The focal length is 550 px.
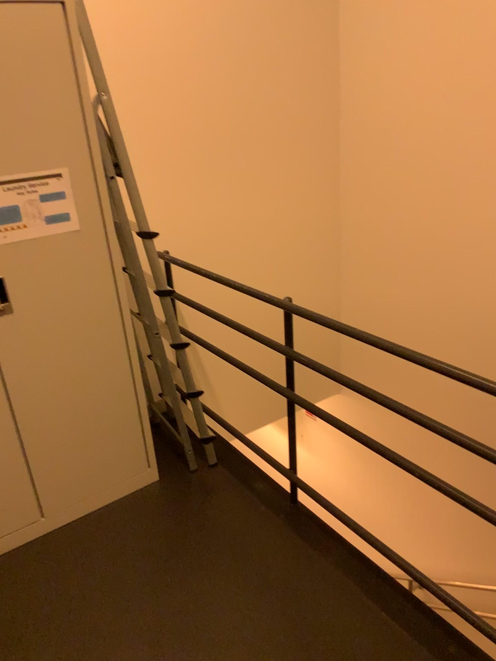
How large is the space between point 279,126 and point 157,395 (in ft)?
5.09

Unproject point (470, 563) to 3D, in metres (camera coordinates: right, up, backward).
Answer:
(1.31, -1.40, -3.21)

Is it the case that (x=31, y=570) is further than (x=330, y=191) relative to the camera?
No

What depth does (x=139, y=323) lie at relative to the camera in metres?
2.43

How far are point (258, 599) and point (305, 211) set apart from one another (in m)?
2.11

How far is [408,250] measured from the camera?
116 inches

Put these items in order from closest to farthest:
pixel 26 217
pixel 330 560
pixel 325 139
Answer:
pixel 26 217 → pixel 330 560 → pixel 325 139

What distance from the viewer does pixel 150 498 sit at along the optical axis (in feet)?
7.68

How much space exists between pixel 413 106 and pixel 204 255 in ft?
4.19

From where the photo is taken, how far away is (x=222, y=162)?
2795 mm

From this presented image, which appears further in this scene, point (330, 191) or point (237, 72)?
point (330, 191)

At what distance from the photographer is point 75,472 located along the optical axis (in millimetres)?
2207

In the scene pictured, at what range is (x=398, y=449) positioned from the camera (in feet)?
10.2

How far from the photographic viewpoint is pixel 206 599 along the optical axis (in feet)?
6.02

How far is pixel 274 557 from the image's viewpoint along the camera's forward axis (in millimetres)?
1987

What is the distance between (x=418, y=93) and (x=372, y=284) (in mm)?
1071

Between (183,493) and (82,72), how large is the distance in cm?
167

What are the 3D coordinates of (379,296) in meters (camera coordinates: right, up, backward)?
(0.78, 0.15, -3.22)

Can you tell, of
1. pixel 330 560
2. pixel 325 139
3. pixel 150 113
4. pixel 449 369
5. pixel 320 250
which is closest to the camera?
pixel 449 369

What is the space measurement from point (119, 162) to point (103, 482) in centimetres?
130

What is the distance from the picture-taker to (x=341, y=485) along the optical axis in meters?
3.99

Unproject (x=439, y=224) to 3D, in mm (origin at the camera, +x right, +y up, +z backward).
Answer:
(961, 493, -2744)

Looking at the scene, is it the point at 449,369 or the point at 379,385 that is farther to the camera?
the point at 379,385
